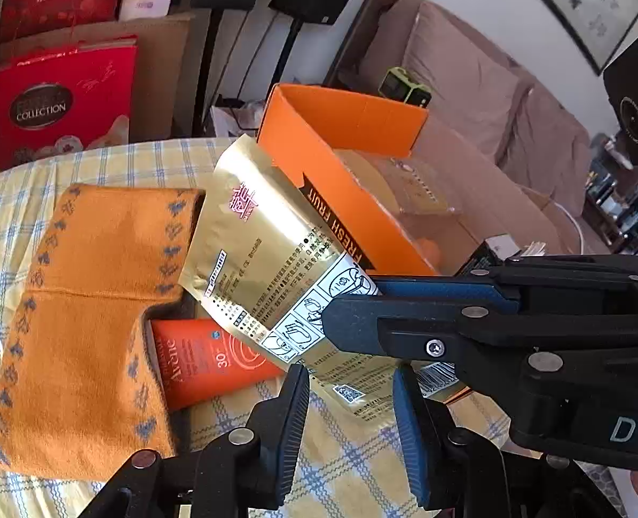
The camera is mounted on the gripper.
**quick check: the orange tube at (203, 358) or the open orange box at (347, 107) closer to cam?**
The orange tube.

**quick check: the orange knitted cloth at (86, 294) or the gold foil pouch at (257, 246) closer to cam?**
The gold foil pouch.

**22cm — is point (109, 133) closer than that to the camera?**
No.

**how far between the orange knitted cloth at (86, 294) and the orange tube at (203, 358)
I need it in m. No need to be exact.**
0.09m.

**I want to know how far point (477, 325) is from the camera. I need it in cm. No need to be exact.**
7cm.

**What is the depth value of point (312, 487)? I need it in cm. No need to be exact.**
15cm.

